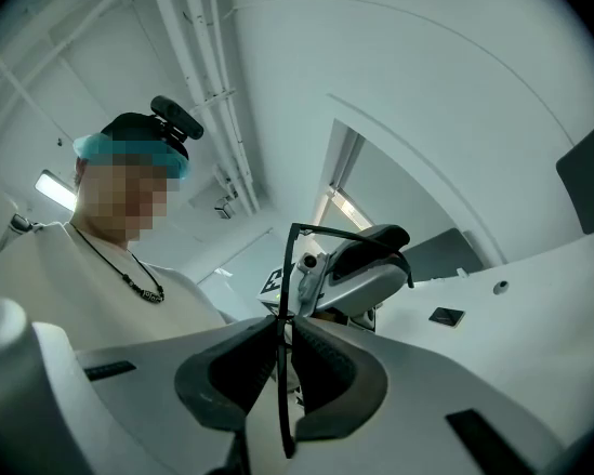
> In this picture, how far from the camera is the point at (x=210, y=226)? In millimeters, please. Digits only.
2764
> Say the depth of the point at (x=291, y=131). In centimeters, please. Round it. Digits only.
118
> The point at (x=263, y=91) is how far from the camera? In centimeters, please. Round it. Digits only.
108
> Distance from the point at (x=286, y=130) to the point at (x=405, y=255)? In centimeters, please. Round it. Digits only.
130
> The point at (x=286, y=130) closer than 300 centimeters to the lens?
Yes.
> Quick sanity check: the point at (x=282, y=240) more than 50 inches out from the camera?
Yes.
